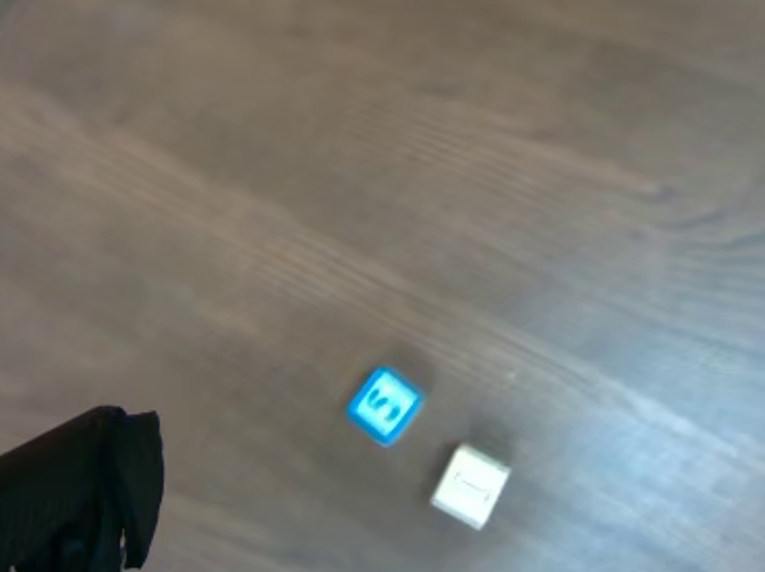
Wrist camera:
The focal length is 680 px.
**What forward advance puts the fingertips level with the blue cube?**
It's 20.4 centimetres.

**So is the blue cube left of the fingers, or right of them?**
Going by the photo, left.

